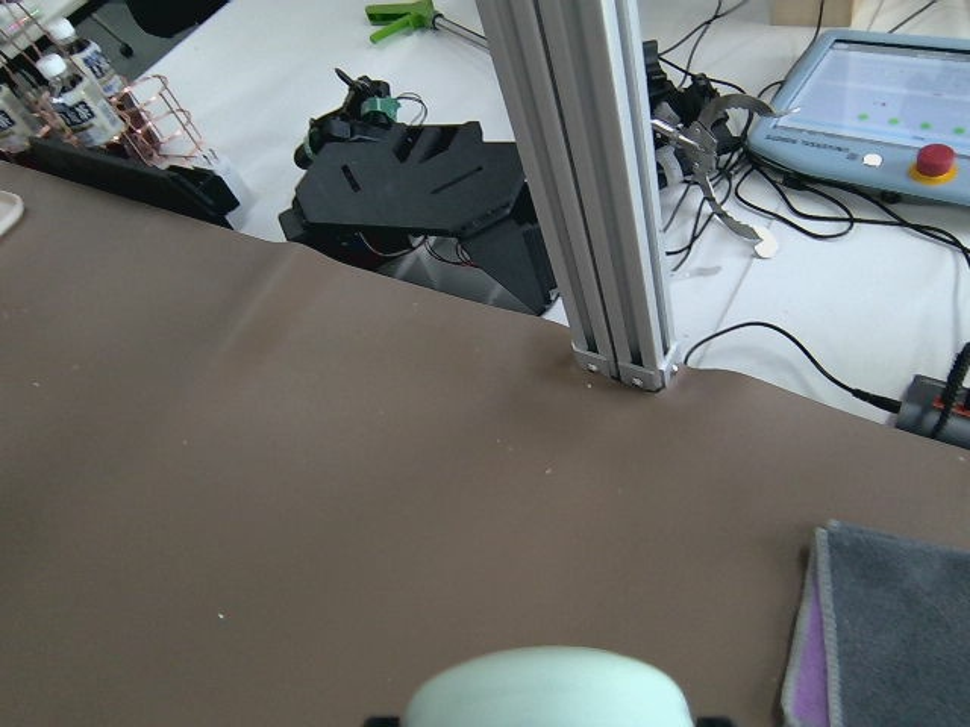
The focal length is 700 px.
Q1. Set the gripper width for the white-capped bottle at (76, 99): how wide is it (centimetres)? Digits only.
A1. 6.0

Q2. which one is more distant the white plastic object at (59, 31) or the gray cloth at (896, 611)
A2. white plastic object

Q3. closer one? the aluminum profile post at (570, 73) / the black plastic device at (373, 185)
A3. aluminum profile post

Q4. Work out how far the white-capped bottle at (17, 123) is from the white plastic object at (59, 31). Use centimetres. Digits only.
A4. 14.6

